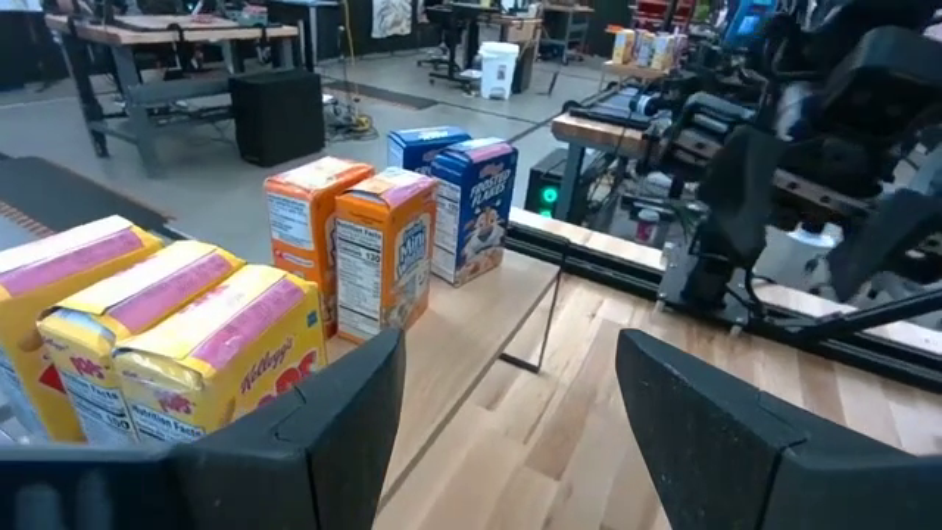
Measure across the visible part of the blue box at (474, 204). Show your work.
Actual size ≈ 12.8 cm
Opposite edges: (474, 140), (474, 276)
Apparent size = 276 - 140 = 136 px
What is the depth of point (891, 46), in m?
0.25
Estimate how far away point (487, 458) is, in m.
0.46
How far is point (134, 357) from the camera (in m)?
0.17
